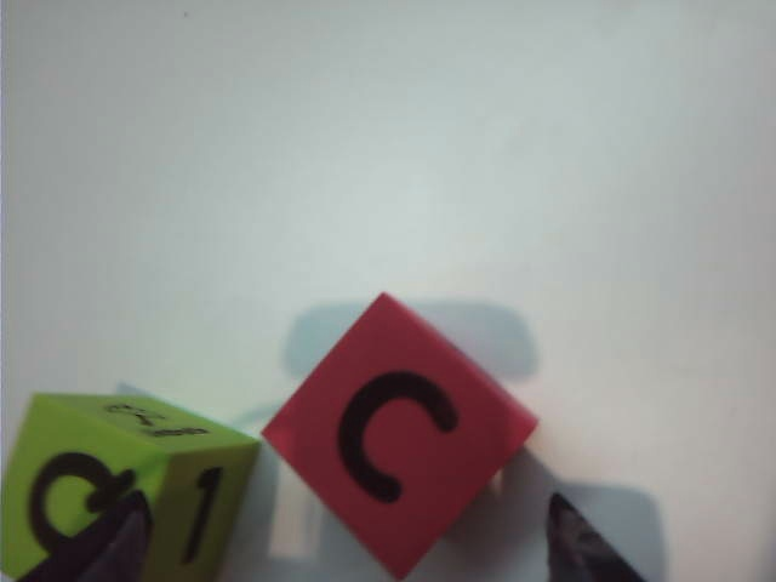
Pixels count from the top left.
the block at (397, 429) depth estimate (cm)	13.4
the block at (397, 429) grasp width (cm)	4.9
